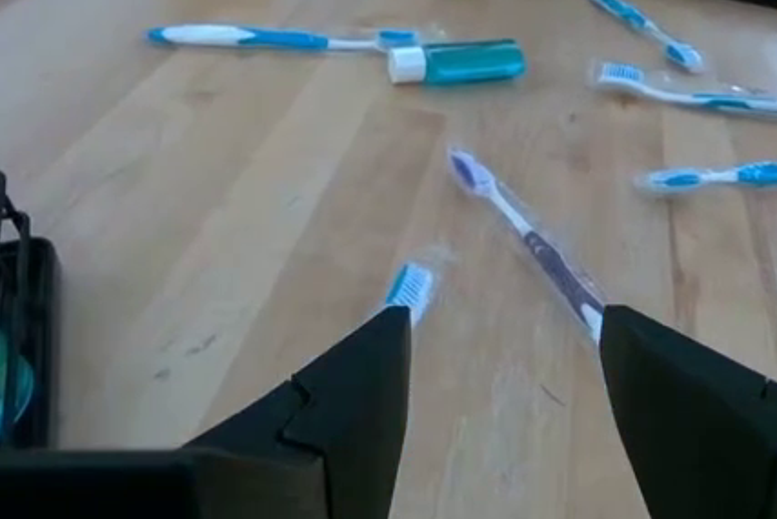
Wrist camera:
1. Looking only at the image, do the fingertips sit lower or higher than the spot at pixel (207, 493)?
higher
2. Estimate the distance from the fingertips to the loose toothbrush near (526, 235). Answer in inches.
about 7.8 inches
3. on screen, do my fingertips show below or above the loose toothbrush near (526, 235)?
below
